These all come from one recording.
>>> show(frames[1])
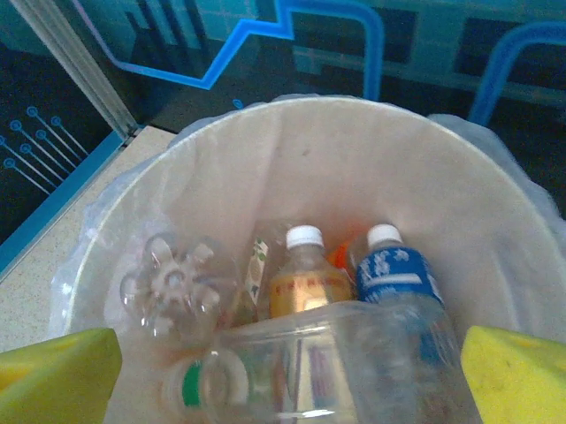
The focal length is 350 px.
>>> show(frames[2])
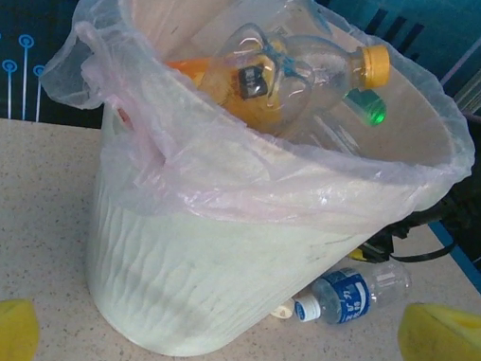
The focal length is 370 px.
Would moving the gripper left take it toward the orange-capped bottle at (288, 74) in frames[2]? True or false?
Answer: False.
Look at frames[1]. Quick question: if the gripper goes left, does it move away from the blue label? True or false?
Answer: True.
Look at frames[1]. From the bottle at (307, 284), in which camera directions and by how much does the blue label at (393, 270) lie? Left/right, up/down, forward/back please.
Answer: 6.7 cm right, then 0.9 cm up, then 1.3 cm forward.
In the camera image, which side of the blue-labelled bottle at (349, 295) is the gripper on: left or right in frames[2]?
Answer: Left.
